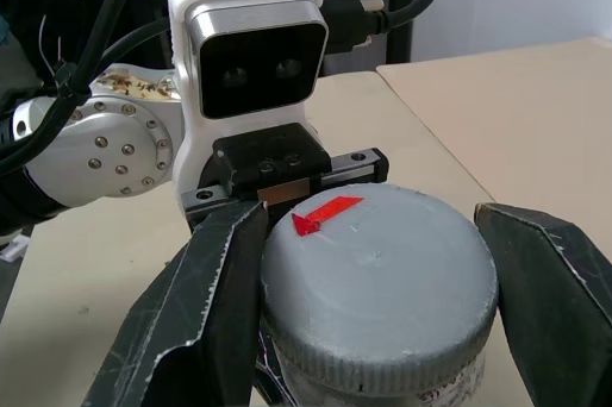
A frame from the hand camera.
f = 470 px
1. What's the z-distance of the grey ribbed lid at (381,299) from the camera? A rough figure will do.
3 inches
